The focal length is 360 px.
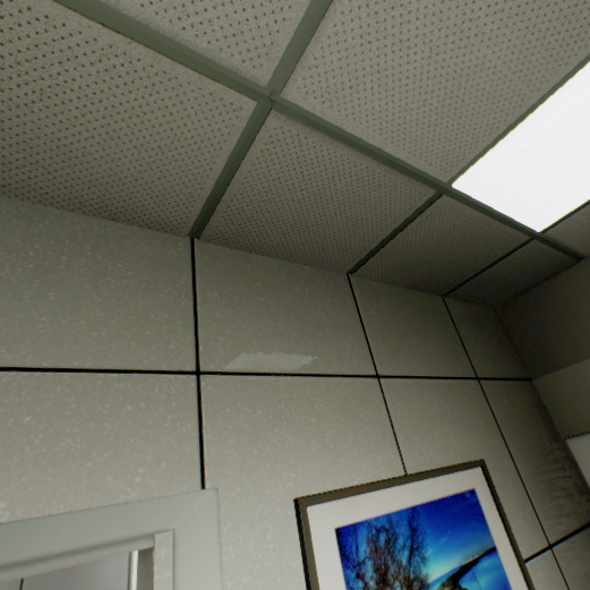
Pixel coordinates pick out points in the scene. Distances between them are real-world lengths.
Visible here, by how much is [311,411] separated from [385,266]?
1101 millimetres

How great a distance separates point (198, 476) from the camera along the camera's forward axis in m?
1.28

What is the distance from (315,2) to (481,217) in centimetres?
148

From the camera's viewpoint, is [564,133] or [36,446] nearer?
[36,446]

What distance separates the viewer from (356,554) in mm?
1407

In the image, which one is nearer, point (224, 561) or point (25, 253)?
point (224, 561)

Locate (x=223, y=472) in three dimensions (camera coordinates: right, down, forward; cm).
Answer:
(-25, 64, 133)

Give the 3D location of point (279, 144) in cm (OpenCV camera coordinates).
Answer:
(-6, -59, 142)

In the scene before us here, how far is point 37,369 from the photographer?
121 cm

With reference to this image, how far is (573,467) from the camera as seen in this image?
8.44 ft

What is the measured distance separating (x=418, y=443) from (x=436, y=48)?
1.77 meters

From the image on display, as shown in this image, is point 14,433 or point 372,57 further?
point 372,57

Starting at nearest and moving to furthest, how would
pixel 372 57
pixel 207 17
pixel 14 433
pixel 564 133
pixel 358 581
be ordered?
pixel 207 17, pixel 14 433, pixel 372 57, pixel 358 581, pixel 564 133

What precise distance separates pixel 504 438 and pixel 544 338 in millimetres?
1079

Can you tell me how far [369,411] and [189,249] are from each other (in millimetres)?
1201

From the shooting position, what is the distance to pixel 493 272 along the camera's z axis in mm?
2631

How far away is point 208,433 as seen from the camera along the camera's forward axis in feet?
4.51

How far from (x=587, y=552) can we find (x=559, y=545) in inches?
11.6

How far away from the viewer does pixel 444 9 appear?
1.08 meters

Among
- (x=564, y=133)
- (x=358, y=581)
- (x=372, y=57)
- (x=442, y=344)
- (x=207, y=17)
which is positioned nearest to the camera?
(x=207, y=17)

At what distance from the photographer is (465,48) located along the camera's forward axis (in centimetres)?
119

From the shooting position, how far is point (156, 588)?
108 cm

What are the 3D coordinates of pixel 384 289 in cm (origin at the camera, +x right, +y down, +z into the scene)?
(63, -4, 247)
